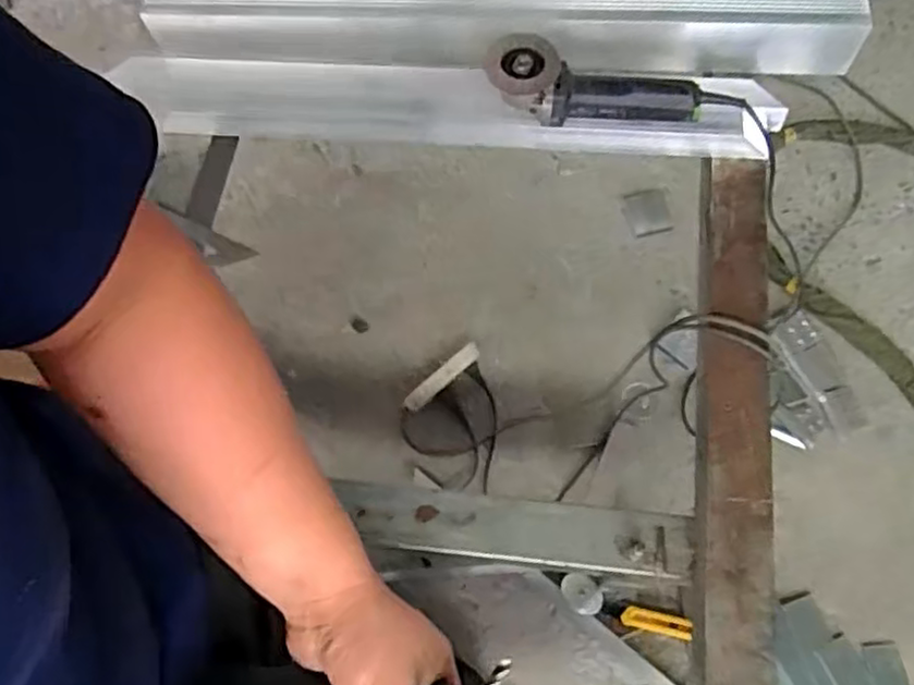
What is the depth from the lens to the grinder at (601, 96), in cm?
101.9
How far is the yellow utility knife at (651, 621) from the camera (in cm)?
122.9
